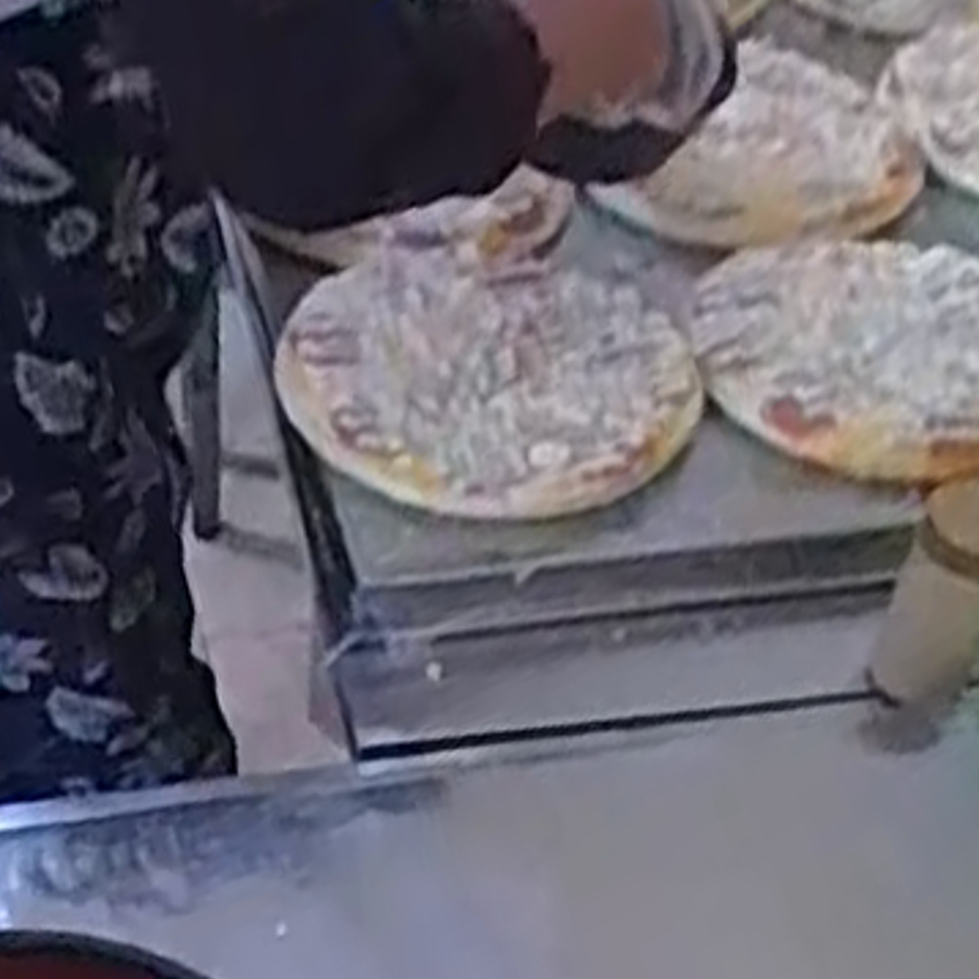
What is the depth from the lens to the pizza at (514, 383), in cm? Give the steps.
Edges: (271, 364), (703, 410)
Real size across the view: about 21.6 cm
Size in the image = sqrt((703 - 271)^2 + (410 - 364)^2) = 434 px
Focal length: about 1910 px
Depth = focal length * real size / size in the image = 1910 * 21.6 / 434 = 95.1 cm
